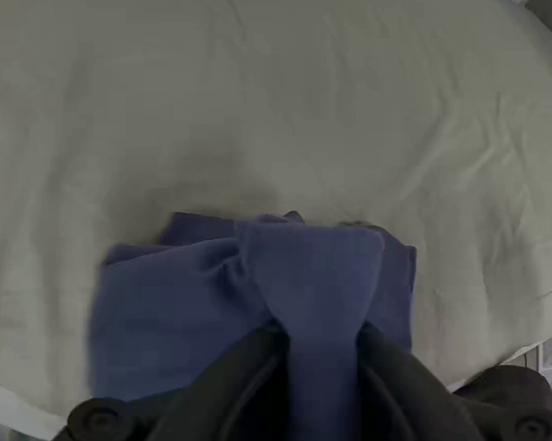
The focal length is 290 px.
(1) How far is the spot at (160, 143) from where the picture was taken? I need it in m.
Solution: Looks like 0.220 m.
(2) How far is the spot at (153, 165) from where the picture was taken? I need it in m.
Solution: Looks like 0.215 m.
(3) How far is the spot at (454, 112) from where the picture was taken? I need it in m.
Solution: Looks like 0.302 m.
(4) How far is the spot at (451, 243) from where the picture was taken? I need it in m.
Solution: Looks like 0.248 m.
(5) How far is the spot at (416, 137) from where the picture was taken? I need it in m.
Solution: Looks like 0.275 m.
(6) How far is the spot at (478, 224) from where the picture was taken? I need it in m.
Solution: Looks like 0.261 m.
